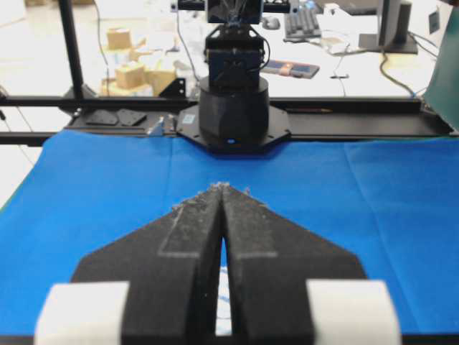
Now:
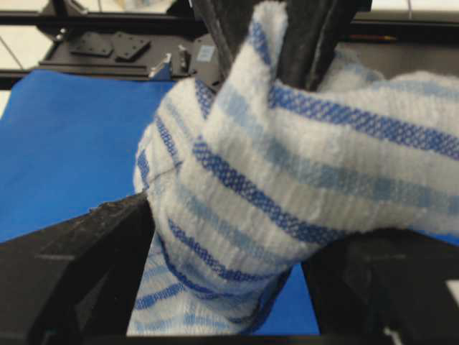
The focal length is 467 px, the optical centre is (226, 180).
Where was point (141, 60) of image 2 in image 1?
[140, 126]
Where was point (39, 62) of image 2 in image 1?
[64, 127]
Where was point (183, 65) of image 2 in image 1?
[172, 128]
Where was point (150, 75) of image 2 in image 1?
[148, 133]
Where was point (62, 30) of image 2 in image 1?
[78, 109]
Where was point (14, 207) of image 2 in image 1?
[51, 212]
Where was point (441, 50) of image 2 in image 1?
[363, 117]
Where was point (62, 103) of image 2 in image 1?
[83, 151]
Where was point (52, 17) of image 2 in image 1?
[72, 100]
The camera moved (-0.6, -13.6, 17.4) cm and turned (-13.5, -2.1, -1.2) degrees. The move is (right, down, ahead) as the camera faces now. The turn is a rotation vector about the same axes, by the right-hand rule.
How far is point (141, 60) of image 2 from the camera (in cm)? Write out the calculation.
Same point in image 1: (140, 126)
Lens distortion: small
With the camera's turn undone = (140, 126) rotated by (13.5, 2.1, 1.2) degrees = (156, 8)
Disparity in y = 8 - 60 = -52 px
Pixels from centre = 8 - 180 = -172 px
Depth = (focal length × move down - pixels from centre × move ahead) / disparity = (467 × (-13.6) - (-172) × 17.4) / (-52) = (-6351.2 - (-2992.8)) / (-52) = -3358.4 / (-52) = 64.6 cm
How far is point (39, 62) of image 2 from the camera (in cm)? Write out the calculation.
Same point in image 1: (64, 127)
Lens distortion: small
With the camera's turn undone = (64, 127) rotated by (13.5, 2.1, 1.2) degrees = (77, 8)
Disparity in y = 8 - 62 = -54 px
Pixels from centre = 8 - 180 = -172 px
Depth = (focal length × move down - pixels from centre × move ahead) / disparity = (467 × (-13.6) - (-172) × 17.4) / (-54) = (-6351.2 - (-2992.8)) / (-54) = -3358.4 / (-54) = 62.2 cm
